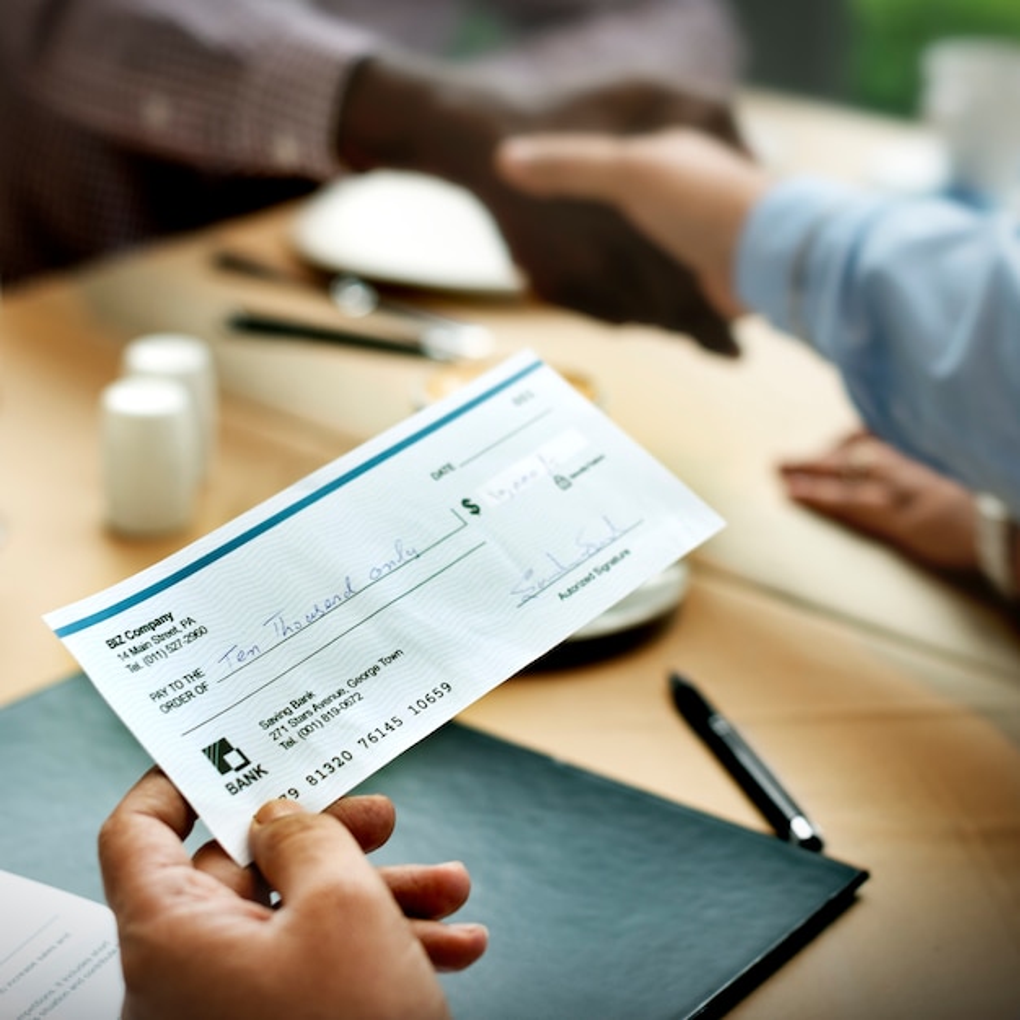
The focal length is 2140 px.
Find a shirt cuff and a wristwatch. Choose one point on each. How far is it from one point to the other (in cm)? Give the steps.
Shirt cuff: at (786, 248), depth: about 113.4 cm
Wristwatch: at (996, 543), depth: about 110.8 cm
Gap across the image: about 18.8 cm
Depth gap = 113.4 - 110.8 = 2.6 cm
Total distance = sqrt(gap across the image^2 + depth gap^2) = sqrt(18.8^2 + 2.6^2) = 19.0 cm
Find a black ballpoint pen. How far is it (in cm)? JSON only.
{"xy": [743, 766], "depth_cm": 96.1}
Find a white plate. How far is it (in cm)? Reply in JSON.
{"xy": [406, 233], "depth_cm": 145.4}
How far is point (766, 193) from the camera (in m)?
1.16
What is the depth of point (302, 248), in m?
1.44
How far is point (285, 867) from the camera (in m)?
0.75
